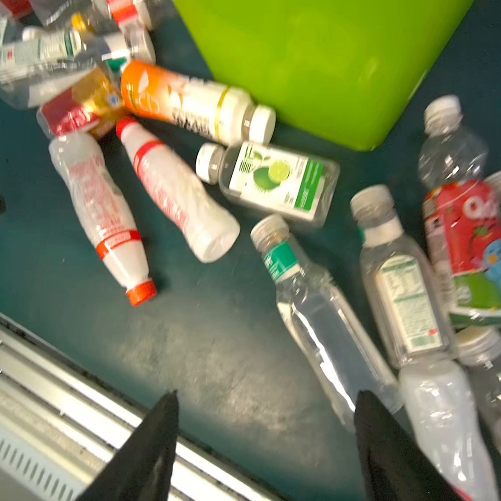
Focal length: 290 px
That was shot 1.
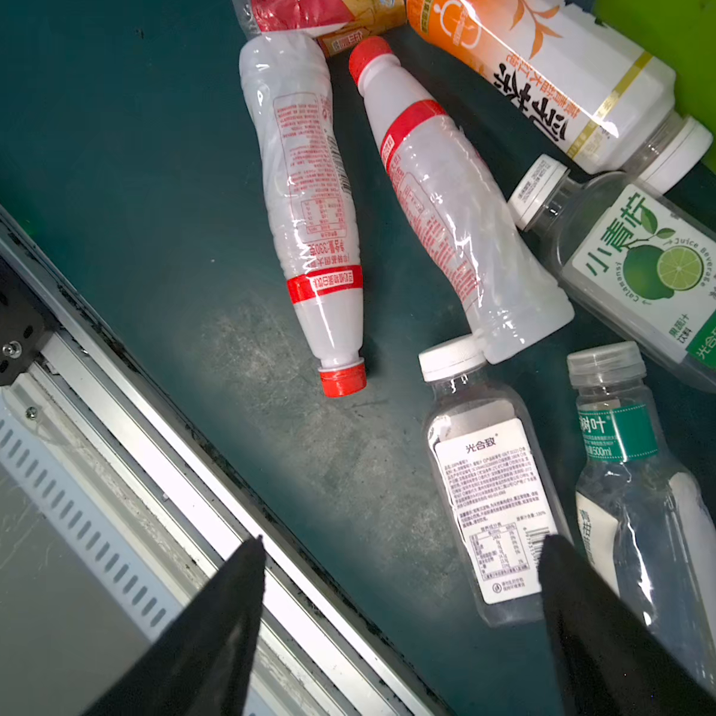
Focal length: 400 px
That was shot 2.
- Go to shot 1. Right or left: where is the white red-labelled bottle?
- left
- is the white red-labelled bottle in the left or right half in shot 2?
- right
